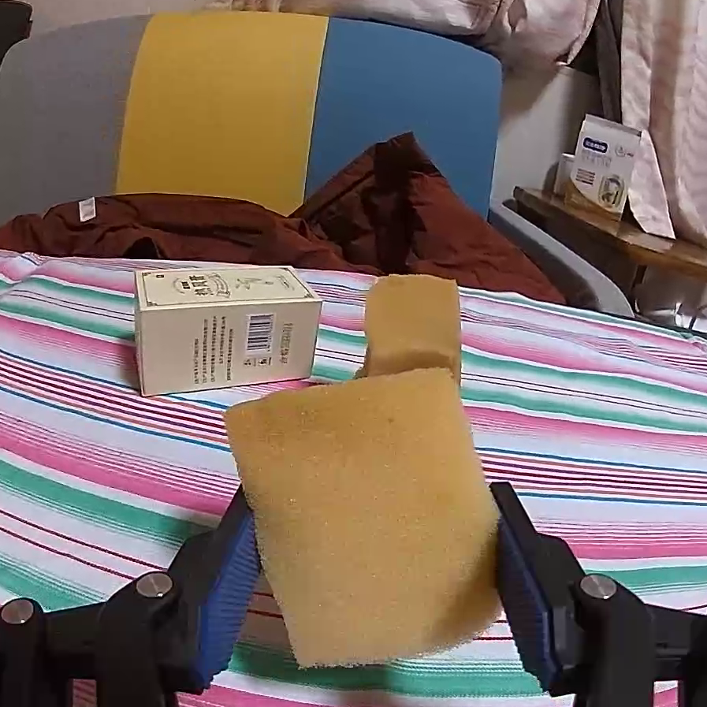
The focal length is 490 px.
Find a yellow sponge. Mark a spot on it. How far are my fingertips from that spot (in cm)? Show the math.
Where the fingertips would meet: pixel (377, 495), depth: about 12.9 cm
Yellow sponge: pixel (370, 514), depth: about 9.7 cm
Ahead = object depth - fingertip depth = 9.7 - 12.9 = -3.2 cm
Right of the fingertips: about -0.2 cm
Down from the fingertips: about -0.5 cm
Straight-line distance = sqrt(ahead^2 + right^2 + down^2) = sqrt((-3.2)^2 + (-0.2)^2 + (-0.5)^2) = 3.2 cm
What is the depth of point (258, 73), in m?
0.78
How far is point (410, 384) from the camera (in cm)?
11.2
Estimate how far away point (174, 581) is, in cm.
7.5
